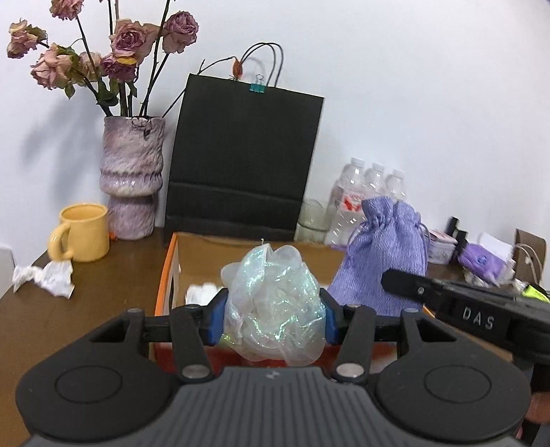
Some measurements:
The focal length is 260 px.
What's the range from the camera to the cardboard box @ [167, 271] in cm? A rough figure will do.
29cm

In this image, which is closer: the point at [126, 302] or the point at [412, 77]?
the point at [126, 302]

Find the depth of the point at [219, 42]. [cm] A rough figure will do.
46cm

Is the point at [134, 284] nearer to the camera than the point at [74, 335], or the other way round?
the point at [74, 335]

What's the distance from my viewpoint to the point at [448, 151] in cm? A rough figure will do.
65cm

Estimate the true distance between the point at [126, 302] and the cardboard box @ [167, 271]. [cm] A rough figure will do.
10cm

